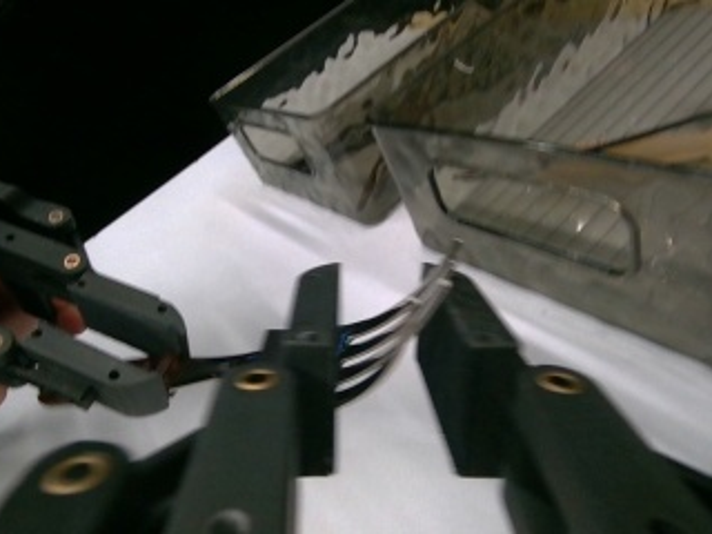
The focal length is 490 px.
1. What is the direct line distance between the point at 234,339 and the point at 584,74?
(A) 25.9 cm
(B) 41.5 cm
(A)
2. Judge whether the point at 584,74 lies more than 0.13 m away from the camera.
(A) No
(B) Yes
(B)
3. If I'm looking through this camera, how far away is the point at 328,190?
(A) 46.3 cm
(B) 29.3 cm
(B)
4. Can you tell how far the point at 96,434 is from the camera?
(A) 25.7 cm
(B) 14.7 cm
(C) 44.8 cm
(A)
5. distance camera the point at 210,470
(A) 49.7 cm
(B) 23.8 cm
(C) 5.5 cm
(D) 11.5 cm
(C)
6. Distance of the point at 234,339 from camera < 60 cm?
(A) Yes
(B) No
(A)
